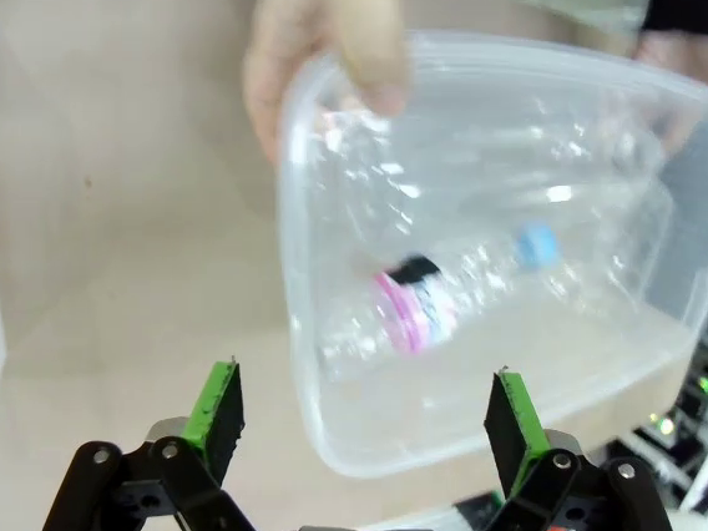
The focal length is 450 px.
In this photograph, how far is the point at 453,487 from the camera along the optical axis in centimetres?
52.6

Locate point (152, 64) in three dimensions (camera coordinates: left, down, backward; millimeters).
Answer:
(145, -146, -283)

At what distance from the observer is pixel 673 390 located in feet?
2.230

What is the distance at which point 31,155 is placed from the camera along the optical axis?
270mm

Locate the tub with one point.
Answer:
(315, 372)

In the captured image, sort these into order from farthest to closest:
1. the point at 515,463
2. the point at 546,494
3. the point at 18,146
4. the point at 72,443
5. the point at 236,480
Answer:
the point at 236,480, the point at 72,443, the point at 18,146, the point at 515,463, the point at 546,494

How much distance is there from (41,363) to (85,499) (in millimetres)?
321

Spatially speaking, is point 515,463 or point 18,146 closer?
point 515,463

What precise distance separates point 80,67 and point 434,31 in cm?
28.3

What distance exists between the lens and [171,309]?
343 millimetres

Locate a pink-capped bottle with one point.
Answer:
[411,310]

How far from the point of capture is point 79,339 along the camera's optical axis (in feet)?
1.057

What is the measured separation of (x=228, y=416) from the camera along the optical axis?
12.2 cm

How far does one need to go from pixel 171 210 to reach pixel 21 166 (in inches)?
5.01

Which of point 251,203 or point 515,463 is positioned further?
point 251,203

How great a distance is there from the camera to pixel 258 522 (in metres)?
0.443

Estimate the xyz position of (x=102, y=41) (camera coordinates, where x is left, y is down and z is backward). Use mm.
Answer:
(181, -163, -264)

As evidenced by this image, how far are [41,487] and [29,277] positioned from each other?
0.233 metres

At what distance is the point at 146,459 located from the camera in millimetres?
92
